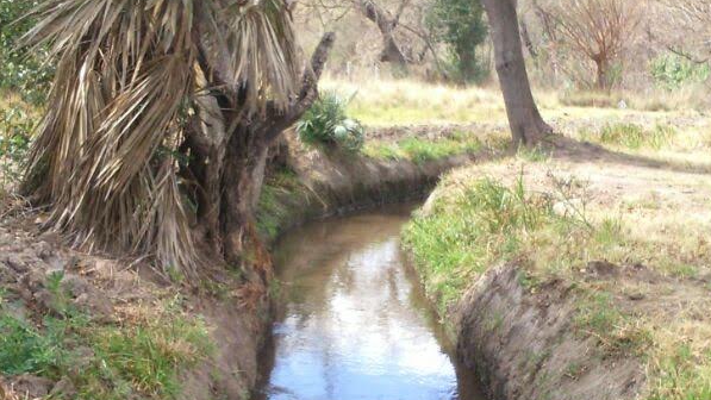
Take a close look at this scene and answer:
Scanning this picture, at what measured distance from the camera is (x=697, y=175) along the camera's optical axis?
12.6m

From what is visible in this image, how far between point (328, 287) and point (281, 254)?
4.50ft

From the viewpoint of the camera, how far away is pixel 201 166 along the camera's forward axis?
7.48m

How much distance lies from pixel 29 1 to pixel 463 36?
22.8 metres

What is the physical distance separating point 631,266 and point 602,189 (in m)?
3.81

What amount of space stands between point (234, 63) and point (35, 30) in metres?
1.44

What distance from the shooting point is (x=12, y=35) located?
8237 millimetres

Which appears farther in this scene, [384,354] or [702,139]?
[702,139]

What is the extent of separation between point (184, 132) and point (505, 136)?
11.3 meters

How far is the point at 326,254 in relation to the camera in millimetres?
11611

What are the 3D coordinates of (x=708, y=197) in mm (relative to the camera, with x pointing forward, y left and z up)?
(10341, -3871, 30)

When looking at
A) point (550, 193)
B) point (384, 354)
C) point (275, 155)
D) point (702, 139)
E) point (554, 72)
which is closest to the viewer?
point (384, 354)

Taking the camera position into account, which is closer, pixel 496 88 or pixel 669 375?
pixel 669 375

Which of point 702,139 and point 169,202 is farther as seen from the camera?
point 702,139

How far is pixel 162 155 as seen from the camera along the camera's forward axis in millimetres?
7052

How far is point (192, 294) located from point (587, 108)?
17875 millimetres

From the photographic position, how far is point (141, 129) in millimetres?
6635

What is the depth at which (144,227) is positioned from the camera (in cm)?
679

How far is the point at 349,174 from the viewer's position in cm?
1452

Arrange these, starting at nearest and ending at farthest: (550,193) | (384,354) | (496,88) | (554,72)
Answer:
(384,354)
(550,193)
(496,88)
(554,72)

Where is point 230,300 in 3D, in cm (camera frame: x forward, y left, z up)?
(718, 94, -76)

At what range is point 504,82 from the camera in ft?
53.4

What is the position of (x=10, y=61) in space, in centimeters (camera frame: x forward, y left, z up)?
(812, 289, 116)
